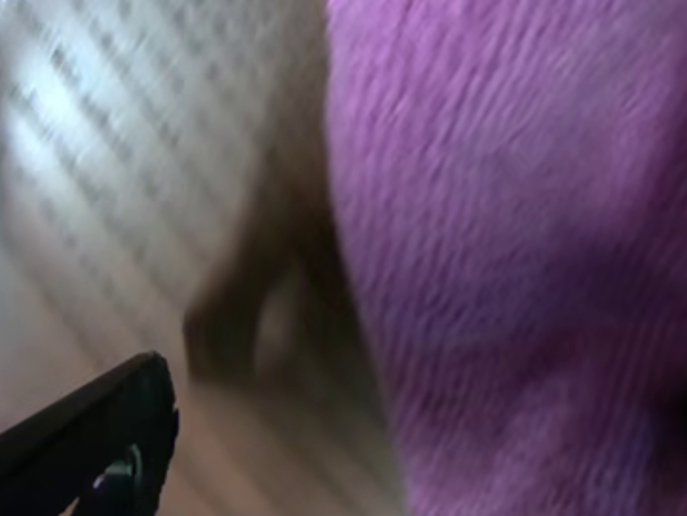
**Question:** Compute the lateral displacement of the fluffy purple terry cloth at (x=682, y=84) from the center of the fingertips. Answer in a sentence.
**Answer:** The TCP must translate sideways to align with the fluffy purple terry cloth at (x=682, y=84), by 3.4 centimeters to the right.

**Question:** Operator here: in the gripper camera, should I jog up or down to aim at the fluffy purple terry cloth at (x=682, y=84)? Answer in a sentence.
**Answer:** In the camera picture, the vertical way to aim at the fluffy purple terry cloth at (x=682, y=84) is up.

